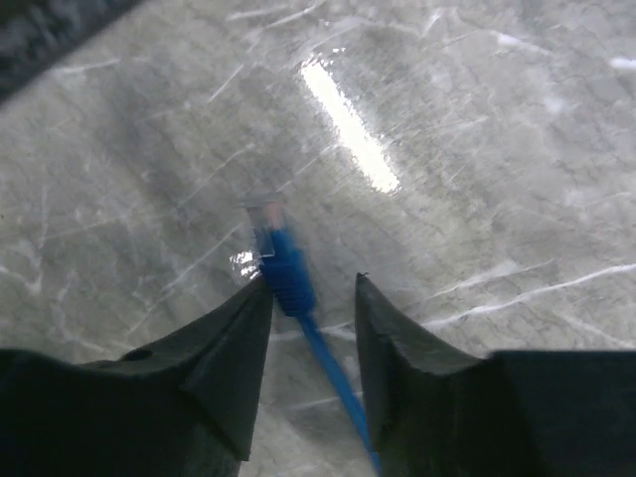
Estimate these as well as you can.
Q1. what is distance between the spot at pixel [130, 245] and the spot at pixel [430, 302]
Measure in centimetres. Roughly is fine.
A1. 13cm

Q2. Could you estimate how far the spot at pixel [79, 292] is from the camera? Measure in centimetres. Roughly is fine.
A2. 17cm

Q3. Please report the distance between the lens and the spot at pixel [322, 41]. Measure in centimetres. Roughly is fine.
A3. 15cm

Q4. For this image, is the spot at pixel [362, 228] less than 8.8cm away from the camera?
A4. no

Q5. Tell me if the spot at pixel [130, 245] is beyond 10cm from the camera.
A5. yes

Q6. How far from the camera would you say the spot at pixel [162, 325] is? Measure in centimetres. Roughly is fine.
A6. 16cm

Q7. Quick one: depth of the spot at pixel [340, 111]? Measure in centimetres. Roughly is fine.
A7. 15cm

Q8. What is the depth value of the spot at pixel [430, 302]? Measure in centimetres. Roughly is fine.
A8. 16cm

